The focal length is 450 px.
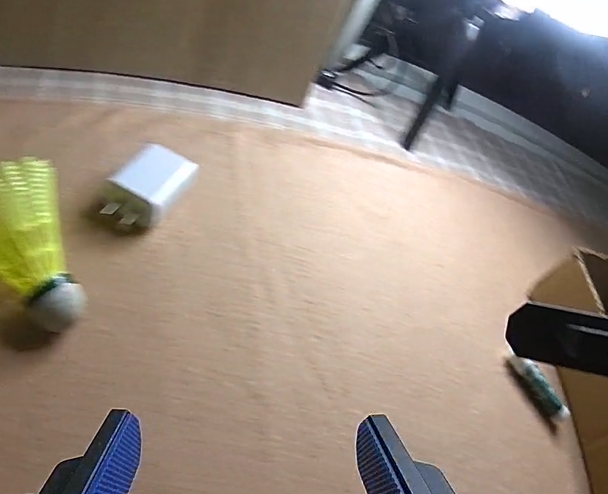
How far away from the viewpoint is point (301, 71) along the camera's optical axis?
0.389 meters

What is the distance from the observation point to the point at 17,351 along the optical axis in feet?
0.577

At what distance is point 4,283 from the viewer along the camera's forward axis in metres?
0.192

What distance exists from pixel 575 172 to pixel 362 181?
589 mm

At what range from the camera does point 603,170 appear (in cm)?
80.3

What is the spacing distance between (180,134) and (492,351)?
0.282 m

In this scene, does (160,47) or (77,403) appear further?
(160,47)

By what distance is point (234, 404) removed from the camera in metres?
0.208

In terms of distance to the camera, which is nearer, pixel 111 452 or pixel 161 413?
pixel 111 452

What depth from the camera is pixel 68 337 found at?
0.629 feet

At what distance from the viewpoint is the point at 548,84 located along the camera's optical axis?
0.634 m

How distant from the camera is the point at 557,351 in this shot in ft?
0.414

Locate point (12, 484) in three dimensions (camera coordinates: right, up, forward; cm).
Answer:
(-12.1, -9.7, 13.9)

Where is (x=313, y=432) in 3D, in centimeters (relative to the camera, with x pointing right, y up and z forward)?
(0.6, -9.4, 21.5)

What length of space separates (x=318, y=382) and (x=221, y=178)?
0.153m

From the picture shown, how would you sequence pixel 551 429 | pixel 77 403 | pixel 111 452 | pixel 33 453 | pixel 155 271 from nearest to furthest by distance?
pixel 111 452 → pixel 33 453 → pixel 77 403 → pixel 155 271 → pixel 551 429

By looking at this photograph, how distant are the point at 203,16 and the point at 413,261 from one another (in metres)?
0.258

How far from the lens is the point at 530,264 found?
0.416 metres

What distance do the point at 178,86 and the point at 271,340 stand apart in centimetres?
24.3

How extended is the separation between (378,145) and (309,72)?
0.096 m

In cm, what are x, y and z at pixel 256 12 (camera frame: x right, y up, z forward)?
(-3.4, 19.9, 34.1)

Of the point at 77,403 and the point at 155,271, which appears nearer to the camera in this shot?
the point at 77,403

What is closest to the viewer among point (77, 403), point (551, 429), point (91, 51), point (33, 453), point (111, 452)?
point (111, 452)
